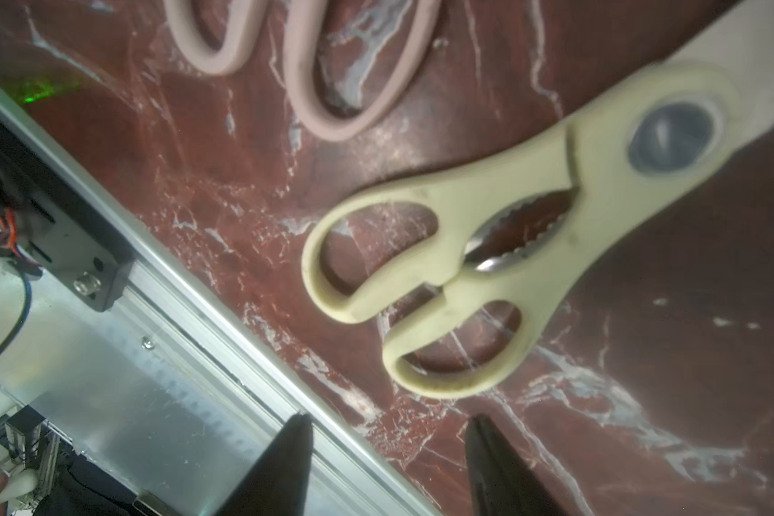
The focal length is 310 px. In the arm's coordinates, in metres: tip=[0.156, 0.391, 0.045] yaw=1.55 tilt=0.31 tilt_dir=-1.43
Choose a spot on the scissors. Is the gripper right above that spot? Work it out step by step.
Scissors: pixel (655, 136)
Going straight down, the gripper lands at: (410, 360)
Error right in the picture ≈ 0.048 m
Error up in the picture ≈ 0.080 m
Picture right, in the arm's axes = (cos(yaw), sin(yaw)) = (cos(1.55), sin(1.55)) = (0.021, 1.000)
Picture up, in the arm's axes = (-sin(yaw), cos(yaw)) = (-1.000, 0.021)
Move = error right × picture right + error up × picture up = 0.048 × (0.021, 1.000) + 0.080 × (-1.000, 0.021) = (-0.079, 0.050) m
Goal = tip + move = (0.156, 0.391) + (-0.079, 0.050) = (0.077, 0.441) m
Length of the move = √((-0.079)² + 0.050²) = 0.093 m
Lined up (within 0.02 m)? 0.093 ≥ 0.02, so no
